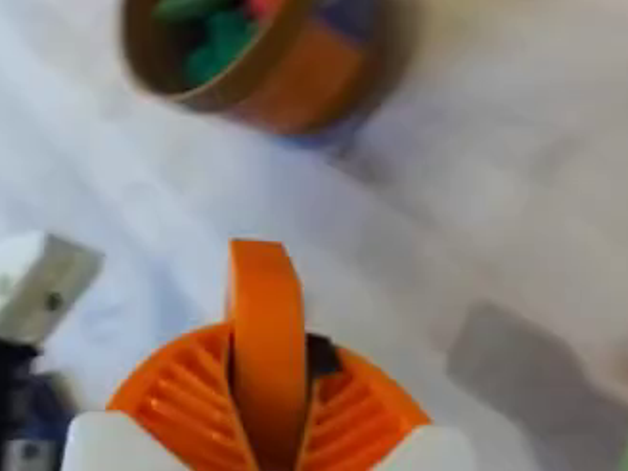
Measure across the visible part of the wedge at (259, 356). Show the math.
Real span ~ 1.9 cm
Opposite edges: (232, 358), (307, 354)
Span in pixels = sqrt((307 - 232)**2 + (358 - 354)**2) = 75 px
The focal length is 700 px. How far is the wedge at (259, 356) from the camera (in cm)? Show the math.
Depth = focal length * real span / span in pixels = 700 * 1.9 / 75 = 17.7 cm
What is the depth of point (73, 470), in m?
0.143
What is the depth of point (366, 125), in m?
0.402
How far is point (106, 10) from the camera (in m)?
0.594
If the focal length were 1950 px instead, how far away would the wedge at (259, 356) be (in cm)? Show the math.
Depth = focal length * real span / span in pixels = 1950 * 1.9 / 75 = 49.4 cm
